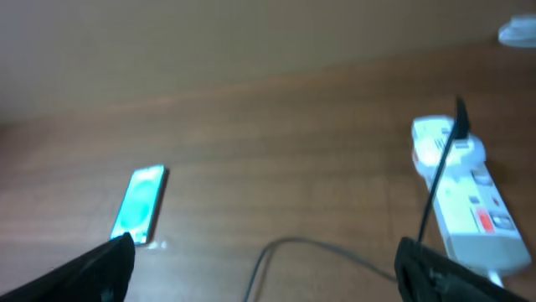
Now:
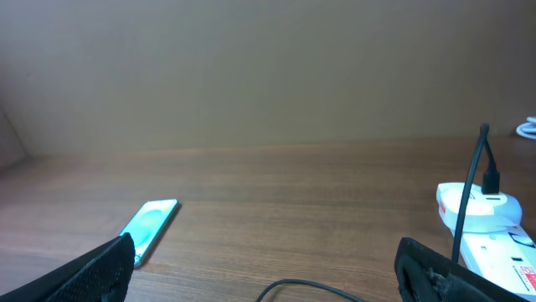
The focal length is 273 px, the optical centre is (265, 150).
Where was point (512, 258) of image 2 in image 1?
[471, 201]
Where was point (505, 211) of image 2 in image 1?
[471, 159]
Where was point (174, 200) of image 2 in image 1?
[161, 166]
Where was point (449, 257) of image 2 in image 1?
[419, 198]
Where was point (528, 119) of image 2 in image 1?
[511, 22]
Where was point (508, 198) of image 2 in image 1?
[475, 144]
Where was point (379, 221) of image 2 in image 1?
[358, 166]
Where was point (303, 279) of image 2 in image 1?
[294, 236]
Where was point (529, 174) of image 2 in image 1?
[501, 94]
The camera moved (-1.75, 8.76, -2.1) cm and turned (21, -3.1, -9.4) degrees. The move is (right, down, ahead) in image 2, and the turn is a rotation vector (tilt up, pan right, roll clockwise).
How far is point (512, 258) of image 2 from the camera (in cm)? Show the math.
Match in image 1: (471, 201)
Lens distortion: small
Corrected for the turn = (471, 201) rotated by (-21, 3.1, 9.4) degrees = (514, 369)
Parallax in y = 369 − 258 = 111 px
Pixels from centre = 369 − 150 = 219 px
Depth = (focal length × move down − pixels from centre × move ahead) / parallax = (273 × 8.76 − 219 × (-2.1)) / 111 = (2391.48 − (-459.9)) / 111 = 2851.38 / 111 = 25.7 cm
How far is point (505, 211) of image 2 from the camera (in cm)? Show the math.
Match in image 1: (471, 159)
Lens distortion: small
Corrected for the turn = (471, 159) rotated by (-21, 3.1, 9.4) degrees = (507, 310)
Parallax in y = 310 − 211 = 99 px
Pixels from centre = 310 − 150 = 160 px
Depth = (focal length × move down − pixels from centre × move ahead) / parallax = (273 × 8.76 − 160 × (-2.1)) / 99 = (2391.48 − (-336)) / 99 = 2727.48 / 99 = 27.6 cm
